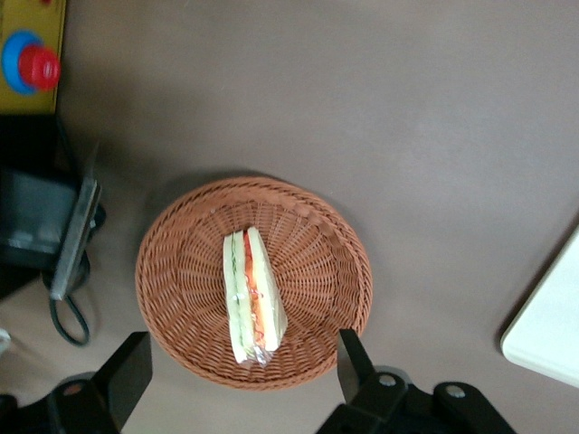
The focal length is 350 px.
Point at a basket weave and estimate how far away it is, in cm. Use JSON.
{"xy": [320, 266], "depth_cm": 46.3}
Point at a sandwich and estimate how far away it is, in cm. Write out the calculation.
Pixel: (258, 320)
Endpoints: (246, 229), (263, 365)
Span in pixels = sqrt((263 - 246)**2 + (365 - 229)**2) = 137 px
Physical span ~ 15.8 cm
Depth = focal length * physical span / span in pixels = 350 * 15.8 / 137 = 40.4 cm
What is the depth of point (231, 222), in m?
0.444
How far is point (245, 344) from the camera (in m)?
0.370
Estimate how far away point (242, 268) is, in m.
0.409
